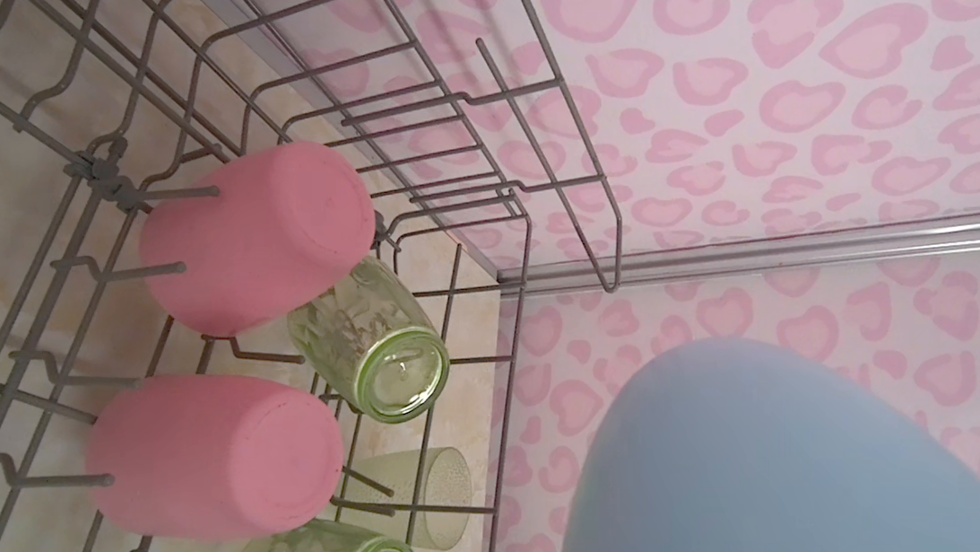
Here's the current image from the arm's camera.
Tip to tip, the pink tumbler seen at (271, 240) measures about 119 mm.
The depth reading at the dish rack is 378 mm.
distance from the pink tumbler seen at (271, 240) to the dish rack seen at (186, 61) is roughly 190 mm
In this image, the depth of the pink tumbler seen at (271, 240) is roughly 274 mm.
